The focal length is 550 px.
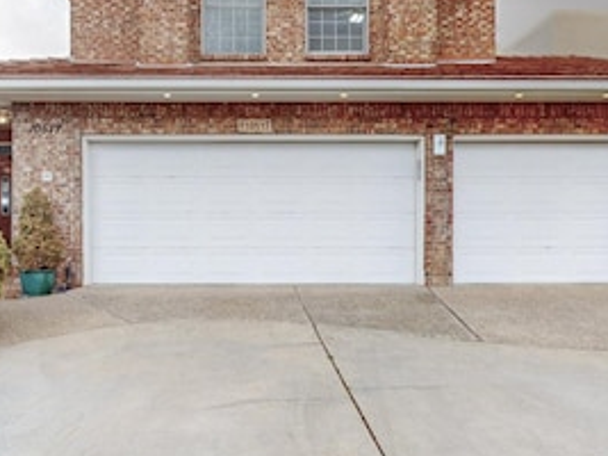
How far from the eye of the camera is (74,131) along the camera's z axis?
8849 mm

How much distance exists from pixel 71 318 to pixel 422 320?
452 centimetres

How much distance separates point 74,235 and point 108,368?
450 centimetres

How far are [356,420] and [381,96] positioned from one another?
20.4ft

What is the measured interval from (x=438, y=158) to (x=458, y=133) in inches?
21.8

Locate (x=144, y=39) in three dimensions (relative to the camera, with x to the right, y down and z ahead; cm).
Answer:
(-300, -346, 995)

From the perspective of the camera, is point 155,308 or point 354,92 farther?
point 354,92

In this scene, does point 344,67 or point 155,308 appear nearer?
point 155,308

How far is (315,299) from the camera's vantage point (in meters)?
8.14

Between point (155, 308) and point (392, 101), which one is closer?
point (155, 308)

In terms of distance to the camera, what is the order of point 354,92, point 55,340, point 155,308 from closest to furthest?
point 55,340
point 155,308
point 354,92

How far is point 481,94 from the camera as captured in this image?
907 cm

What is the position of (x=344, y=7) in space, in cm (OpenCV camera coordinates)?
(71, -428, 1096)

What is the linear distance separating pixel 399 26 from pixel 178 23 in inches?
161

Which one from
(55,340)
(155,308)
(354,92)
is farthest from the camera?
(354,92)

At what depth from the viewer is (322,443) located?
3.62 m

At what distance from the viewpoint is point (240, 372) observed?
494cm

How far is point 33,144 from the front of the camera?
875 centimetres

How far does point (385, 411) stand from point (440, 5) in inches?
395

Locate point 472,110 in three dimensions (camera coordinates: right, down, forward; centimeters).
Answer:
(273, -196, 962)

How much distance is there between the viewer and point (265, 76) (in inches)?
328

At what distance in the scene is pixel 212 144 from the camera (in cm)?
923

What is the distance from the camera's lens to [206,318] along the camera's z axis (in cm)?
698
